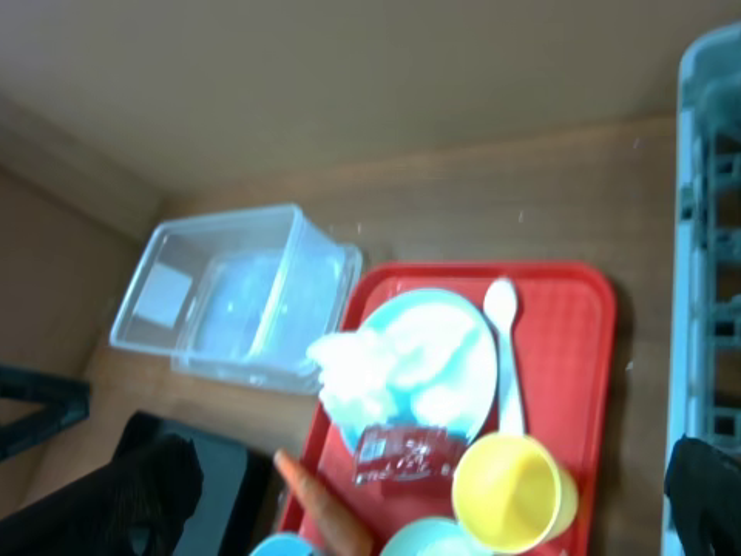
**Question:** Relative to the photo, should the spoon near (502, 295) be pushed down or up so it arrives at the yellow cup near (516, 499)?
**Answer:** Down

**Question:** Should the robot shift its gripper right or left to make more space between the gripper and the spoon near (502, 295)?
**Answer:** Left

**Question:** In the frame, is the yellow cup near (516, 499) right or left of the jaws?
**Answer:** Right

